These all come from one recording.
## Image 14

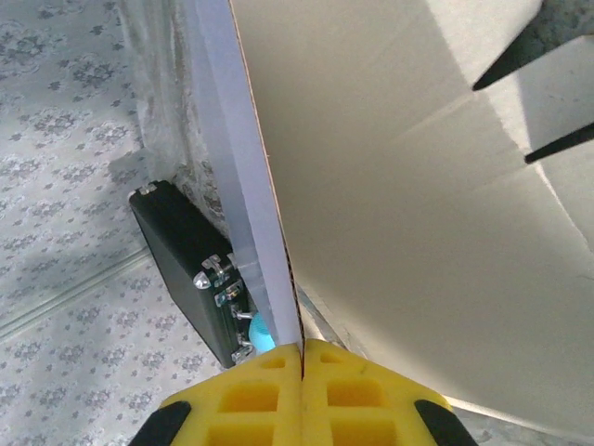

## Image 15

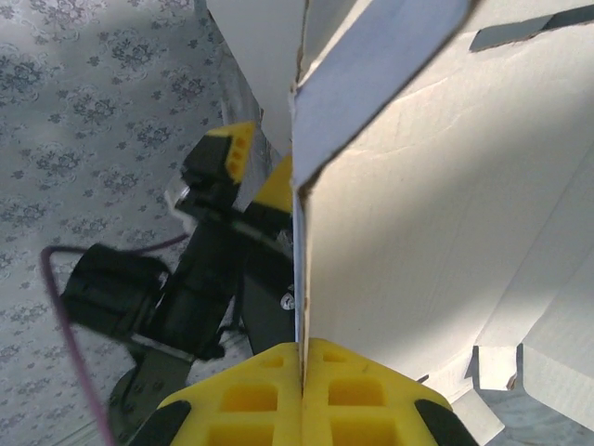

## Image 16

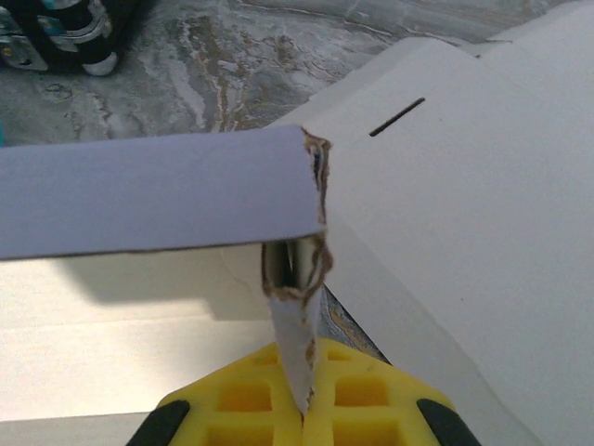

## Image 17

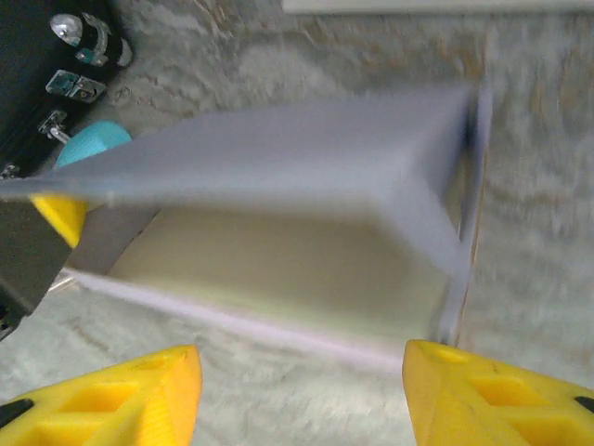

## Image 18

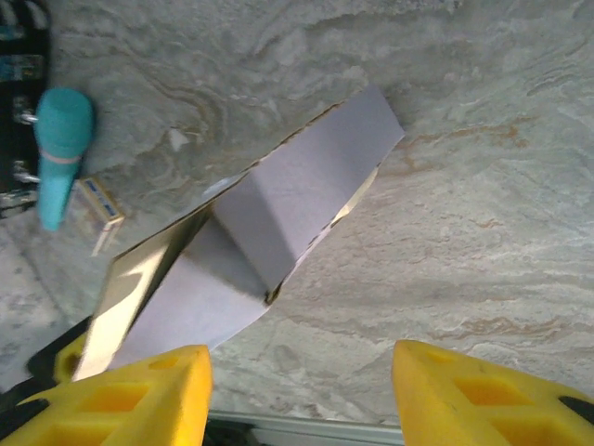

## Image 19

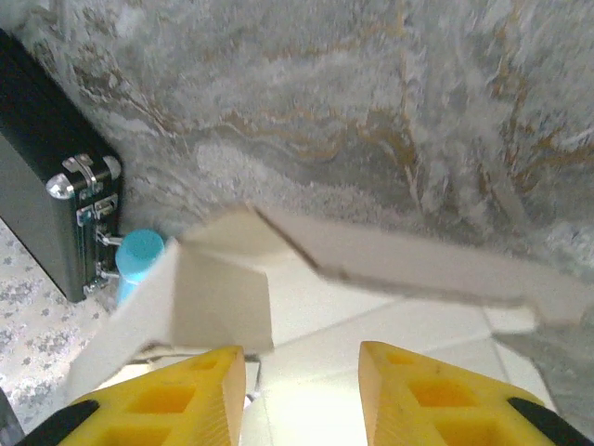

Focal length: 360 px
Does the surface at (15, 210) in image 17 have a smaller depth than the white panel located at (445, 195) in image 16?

yep

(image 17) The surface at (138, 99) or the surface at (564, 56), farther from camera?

the surface at (138, 99)

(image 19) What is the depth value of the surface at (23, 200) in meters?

about 0.382 m

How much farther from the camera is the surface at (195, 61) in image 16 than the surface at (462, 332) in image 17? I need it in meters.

0.052 m

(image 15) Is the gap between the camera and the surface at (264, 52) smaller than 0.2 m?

nope

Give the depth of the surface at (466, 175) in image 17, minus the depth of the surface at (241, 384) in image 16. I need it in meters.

0.129 m

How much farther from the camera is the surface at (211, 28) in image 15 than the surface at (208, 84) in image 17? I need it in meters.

0.211 m

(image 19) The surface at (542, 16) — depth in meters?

about 0.112 m

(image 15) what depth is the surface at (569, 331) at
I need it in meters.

about 0.207 m

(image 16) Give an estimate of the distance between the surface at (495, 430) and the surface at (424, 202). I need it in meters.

about 0.109 m

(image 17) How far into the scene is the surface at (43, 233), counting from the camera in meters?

about 0.167 m

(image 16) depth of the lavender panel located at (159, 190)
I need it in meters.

about 0.069 m

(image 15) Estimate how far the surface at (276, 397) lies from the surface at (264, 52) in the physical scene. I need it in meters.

about 0.388 m

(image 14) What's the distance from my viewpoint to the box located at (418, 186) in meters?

about 0.185 m

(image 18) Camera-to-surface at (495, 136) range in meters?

about 0.176 m

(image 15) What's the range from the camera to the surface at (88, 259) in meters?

about 0.288 m

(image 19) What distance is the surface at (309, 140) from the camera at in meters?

about 0.193 m

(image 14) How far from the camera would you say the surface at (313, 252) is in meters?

about 0.310 m

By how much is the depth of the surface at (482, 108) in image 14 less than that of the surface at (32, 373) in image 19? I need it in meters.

0.504 m

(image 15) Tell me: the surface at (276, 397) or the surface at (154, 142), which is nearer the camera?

the surface at (276, 397)

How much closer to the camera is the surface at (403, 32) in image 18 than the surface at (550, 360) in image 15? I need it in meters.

0.038 m

